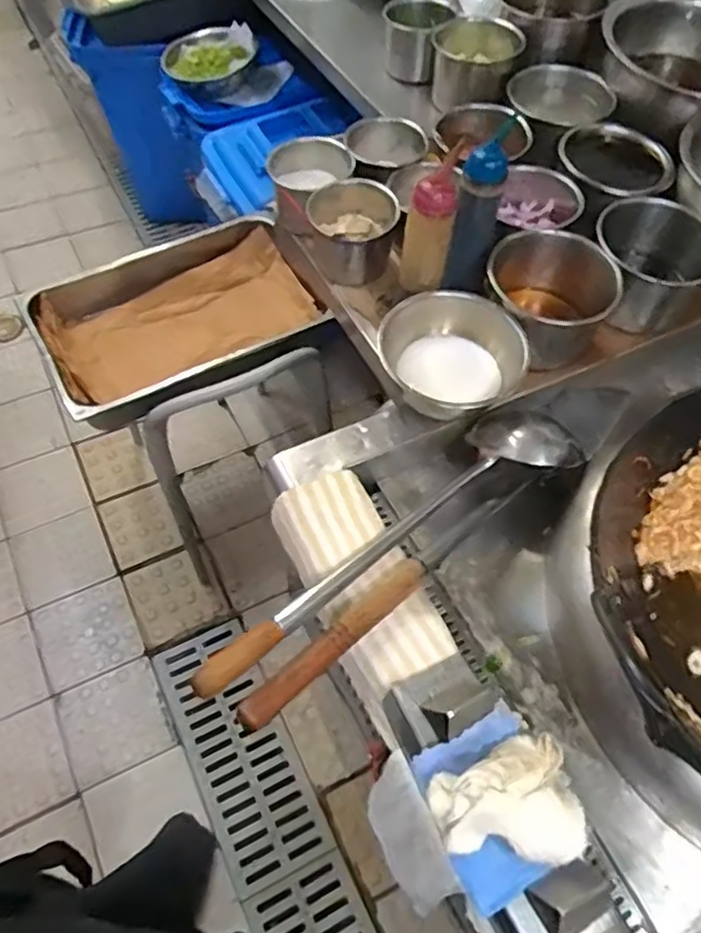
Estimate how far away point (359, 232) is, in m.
0.885
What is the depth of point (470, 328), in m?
0.776
